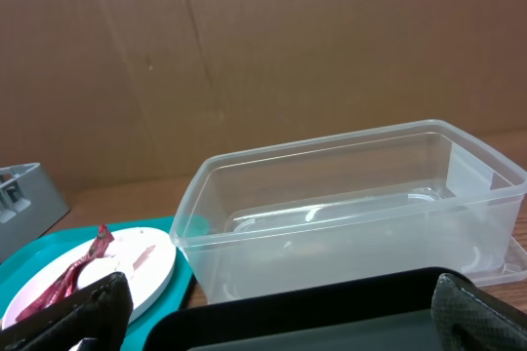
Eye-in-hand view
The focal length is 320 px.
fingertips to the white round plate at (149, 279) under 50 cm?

Yes.

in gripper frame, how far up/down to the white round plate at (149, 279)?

19.0 cm down.

